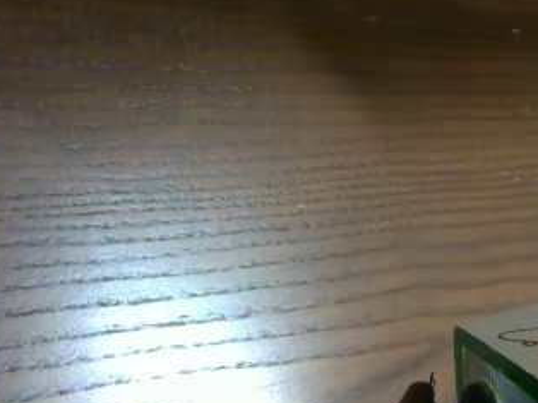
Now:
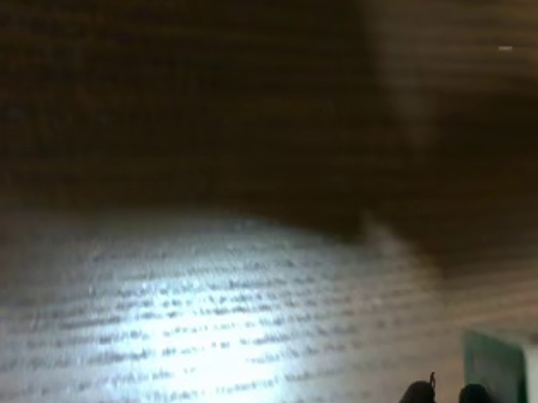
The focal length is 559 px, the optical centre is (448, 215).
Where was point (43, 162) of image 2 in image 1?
[64, 96]
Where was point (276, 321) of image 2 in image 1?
[227, 218]
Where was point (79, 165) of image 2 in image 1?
[87, 99]
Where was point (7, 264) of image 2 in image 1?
[42, 167]
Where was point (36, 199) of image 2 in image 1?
[60, 122]
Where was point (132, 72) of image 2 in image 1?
[119, 37]
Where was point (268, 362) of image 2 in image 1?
[224, 251]
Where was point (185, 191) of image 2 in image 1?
[157, 118]
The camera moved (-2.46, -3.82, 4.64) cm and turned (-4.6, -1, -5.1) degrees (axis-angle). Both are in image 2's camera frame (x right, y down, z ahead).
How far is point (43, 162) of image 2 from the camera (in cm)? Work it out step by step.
In image 1: (64, 96)
Lens distortion: small
With the camera's turn undone = (64, 96) rotated by (4.6, 1, 5.1) degrees = (84, 16)
Shift in y = 16 - 162 = -146 px
Pixels from centre = 16 - 215 = -199 px
Depth = (focal length × move down - pixels from centre × move ahead) / shift = (559 × (-3.82) - (-199) × 4.64) / (-146) = (-2135.38 - (-923.36)) / (-146) = -1212.02 / (-146) = 8.3 cm
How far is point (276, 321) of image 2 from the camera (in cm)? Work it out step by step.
In image 1: (227, 218)
Lens distortion: small
With the camera's turn undone = (227, 218) rotated by (4.6, 1, 5.1) degrees = (240, 154)
Shift in y = 154 - 321 = -167 px
Pixels from centre = 154 - 215 = -61 px
Depth = (focal length × move down - pixels from centre × move ahead) / shift = (559 × (-3.82) - (-61) × 4.64) / (-167) = (-2135.38 - (-283.04)) / (-167) = -1852.34 / (-167) = 11.1 cm
